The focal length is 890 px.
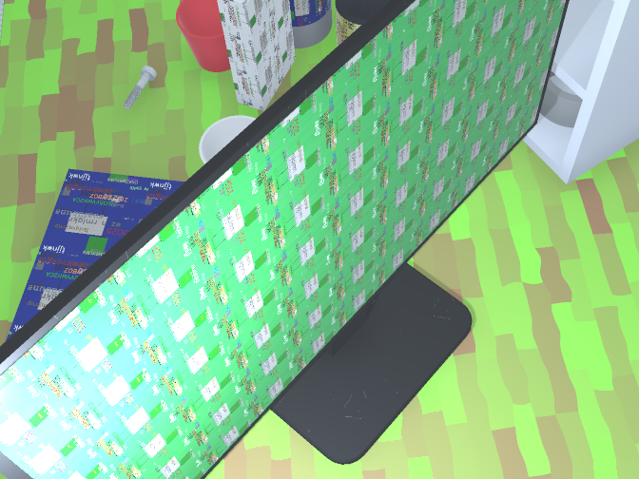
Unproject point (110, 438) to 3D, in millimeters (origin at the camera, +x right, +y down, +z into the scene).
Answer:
(-141, 134, 605)

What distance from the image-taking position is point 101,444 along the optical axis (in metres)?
0.599

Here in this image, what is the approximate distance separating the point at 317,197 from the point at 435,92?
0.138m

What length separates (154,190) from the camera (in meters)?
1.027

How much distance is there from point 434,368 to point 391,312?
0.077 metres

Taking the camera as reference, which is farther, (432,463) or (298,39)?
(298,39)

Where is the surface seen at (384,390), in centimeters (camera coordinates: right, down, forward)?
(6.6, 15.4, 90.9)

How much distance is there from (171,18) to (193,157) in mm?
232

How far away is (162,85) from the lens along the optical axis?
1139mm

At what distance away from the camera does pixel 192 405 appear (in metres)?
0.683

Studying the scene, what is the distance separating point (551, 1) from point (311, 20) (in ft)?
1.325

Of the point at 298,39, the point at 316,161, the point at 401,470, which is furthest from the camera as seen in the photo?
the point at 298,39

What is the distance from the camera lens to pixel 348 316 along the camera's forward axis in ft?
2.810

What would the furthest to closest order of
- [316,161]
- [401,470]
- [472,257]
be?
[472,257]
[401,470]
[316,161]

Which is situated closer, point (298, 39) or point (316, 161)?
point (316, 161)

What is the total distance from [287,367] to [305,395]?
11.5 cm

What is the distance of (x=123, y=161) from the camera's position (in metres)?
1.082

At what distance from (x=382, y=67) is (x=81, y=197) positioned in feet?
1.761

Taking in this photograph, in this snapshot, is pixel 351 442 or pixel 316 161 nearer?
pixel 316 161

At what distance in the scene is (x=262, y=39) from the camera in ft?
3.367

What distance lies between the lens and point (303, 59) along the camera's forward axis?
1.149 m

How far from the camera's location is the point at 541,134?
41.47 inches

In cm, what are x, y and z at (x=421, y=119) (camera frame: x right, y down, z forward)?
(8.1, -9.6, 70.8)
